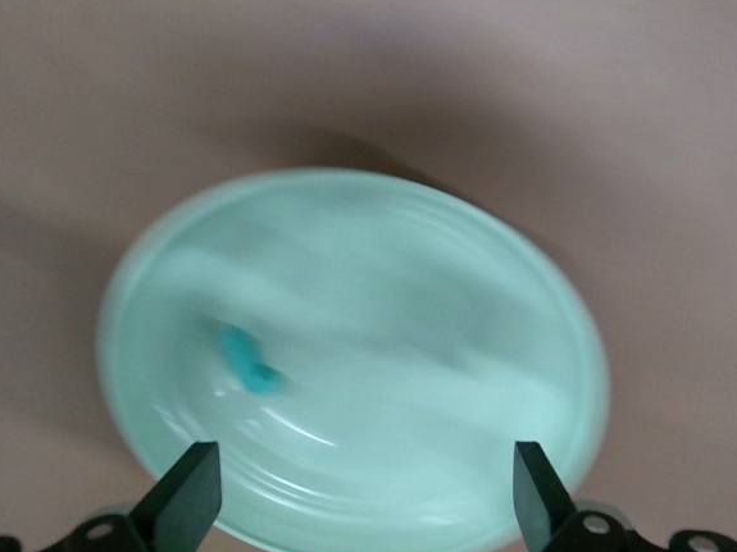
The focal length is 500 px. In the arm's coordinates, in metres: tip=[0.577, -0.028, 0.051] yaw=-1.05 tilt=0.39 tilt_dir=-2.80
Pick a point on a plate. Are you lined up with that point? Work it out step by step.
Plate: pixel (417, 341)
Spot straight below the gripper: (384, 350)
Error right in the picture ≈ 0.014 m
Error up in the picture ≈ 0.006 m
Picture right, in the arm's axes = (cos(yaw), sin(yaw)) = (cos(-1.05), sin(-1.05)) = (0.498, -0.867)
Picture up, in the arm's axes = (-sin(yaw), cos(yaw)) = (0.867, 0.498)
Move = error right * picture right + error up * picture up = 0.014 * (0.498, -0.867) + 0.006 * (0.867, 0.498) = (0.012, -0.009) m
New position = tip + move = (0.577, -0.028) + (0.012, -0.009) = (0.589, -0.037) m
Distance to move = sqrt(0.012^2 + (-0.009)^2) = 0.015 m
Lined up (within 0.02 m)? 0.015 < 0.02, so yes
